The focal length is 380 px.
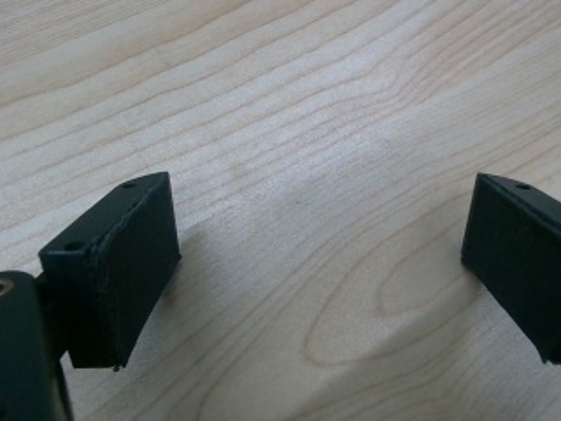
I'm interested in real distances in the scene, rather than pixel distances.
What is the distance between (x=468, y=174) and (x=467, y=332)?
0.05 metres

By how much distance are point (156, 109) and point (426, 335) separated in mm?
104

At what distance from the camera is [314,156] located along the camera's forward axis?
0.12 m

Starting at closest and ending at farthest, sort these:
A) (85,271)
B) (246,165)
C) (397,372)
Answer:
1. (85,271)
2. (397,372)
3. (246,165)

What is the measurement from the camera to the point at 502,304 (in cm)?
8.4

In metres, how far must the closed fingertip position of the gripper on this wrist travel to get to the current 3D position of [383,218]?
0.02

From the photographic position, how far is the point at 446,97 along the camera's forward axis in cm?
12.4

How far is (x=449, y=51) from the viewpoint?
132 mm

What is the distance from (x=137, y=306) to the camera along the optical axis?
0.258 ft

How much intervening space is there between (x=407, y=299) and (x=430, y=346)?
1.3cm

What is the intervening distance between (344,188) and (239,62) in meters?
0.06

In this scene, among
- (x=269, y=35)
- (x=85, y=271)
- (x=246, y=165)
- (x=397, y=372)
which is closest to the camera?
(x=85, y=271)

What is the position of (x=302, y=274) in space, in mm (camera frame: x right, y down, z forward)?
(6, 17, 102)

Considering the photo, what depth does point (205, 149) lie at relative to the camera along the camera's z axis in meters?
0.12

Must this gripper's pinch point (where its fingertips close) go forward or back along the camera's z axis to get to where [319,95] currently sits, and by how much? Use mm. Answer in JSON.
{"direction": "forward", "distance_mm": 18}

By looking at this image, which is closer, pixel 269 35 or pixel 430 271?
pixel 430 271

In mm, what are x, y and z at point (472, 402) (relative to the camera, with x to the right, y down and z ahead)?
(46, 46, 88)

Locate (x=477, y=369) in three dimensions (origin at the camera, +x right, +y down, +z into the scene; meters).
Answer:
(0.049, 0.039, 0.091)

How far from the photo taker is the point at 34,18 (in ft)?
0.46

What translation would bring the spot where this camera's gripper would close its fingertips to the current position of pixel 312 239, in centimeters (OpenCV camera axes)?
(-0.1, 1.3, -0.2)

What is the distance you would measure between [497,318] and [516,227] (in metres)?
0.03

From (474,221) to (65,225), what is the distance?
0.11 meters

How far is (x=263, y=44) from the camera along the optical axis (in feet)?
0.44

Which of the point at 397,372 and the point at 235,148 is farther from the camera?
the point at 235,148

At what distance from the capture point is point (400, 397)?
0.09 meters

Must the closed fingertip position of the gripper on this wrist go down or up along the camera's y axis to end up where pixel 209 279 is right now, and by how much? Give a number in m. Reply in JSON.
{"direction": "down", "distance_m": 0.023}

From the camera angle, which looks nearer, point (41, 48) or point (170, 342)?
point (170, 342)
